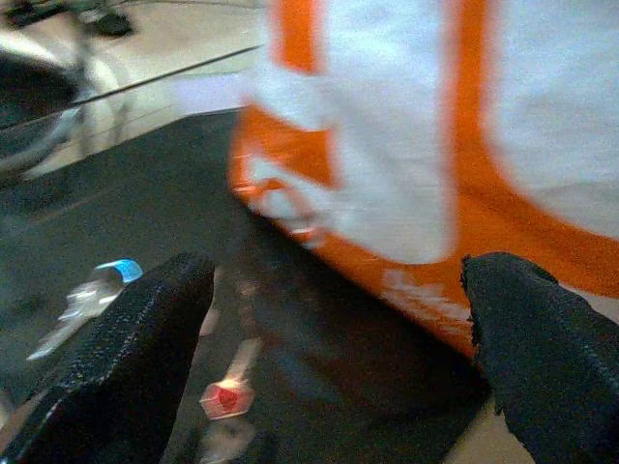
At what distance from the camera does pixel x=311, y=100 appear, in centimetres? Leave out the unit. 20.3
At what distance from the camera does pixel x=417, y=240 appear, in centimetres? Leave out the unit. 20.8
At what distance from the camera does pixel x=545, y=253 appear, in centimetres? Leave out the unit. 17.1
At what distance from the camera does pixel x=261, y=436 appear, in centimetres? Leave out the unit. 21.7
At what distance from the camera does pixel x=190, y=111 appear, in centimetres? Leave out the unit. 36.0
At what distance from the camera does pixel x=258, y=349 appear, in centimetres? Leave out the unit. 24.6
